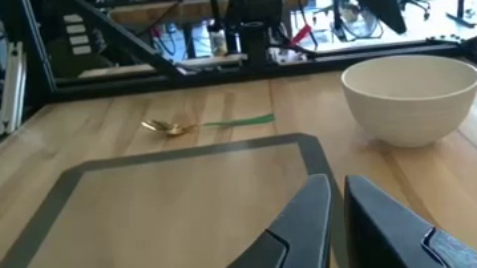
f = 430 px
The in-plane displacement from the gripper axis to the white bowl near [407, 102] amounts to 93 millimeters to the right and 76 millimeters down.
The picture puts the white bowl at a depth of 434 millimeters.
